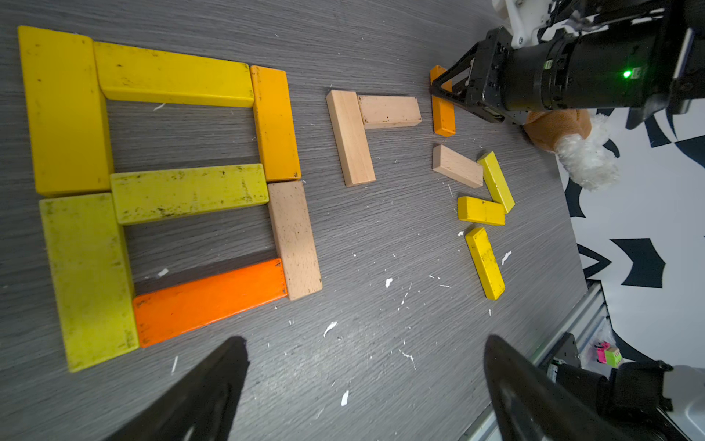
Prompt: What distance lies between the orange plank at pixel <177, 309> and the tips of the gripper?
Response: about 13.2 centimeters

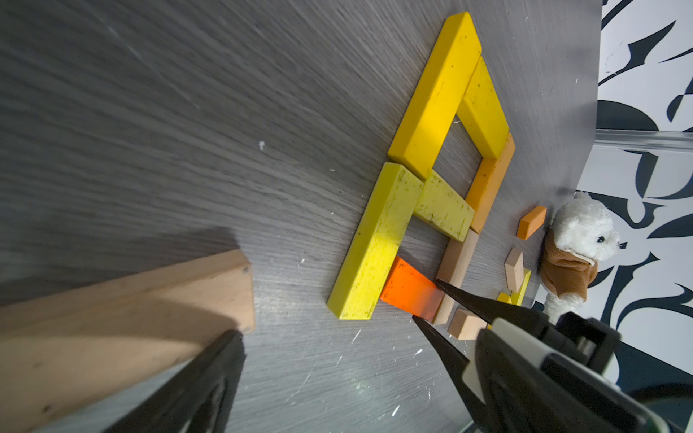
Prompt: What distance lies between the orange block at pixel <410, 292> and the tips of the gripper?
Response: about 8.9 centimeters

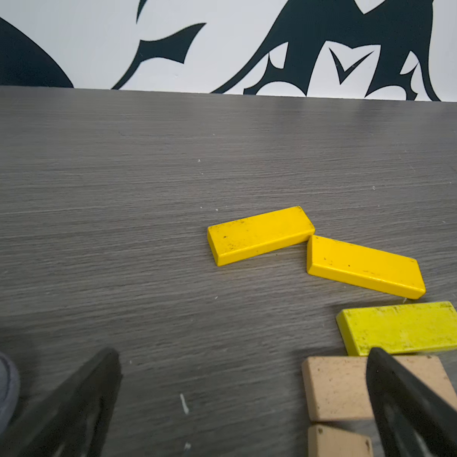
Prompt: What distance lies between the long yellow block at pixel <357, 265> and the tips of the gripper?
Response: about 14.7 centimeters

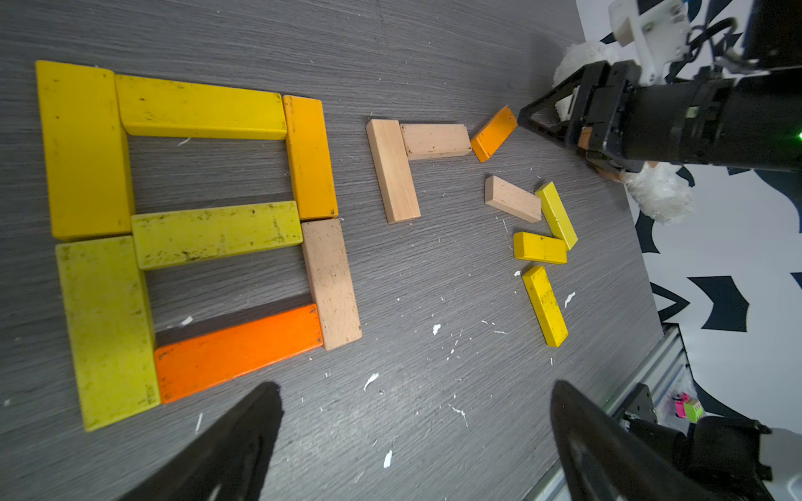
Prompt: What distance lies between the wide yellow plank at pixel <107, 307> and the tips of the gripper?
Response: about 16.8 centimeters

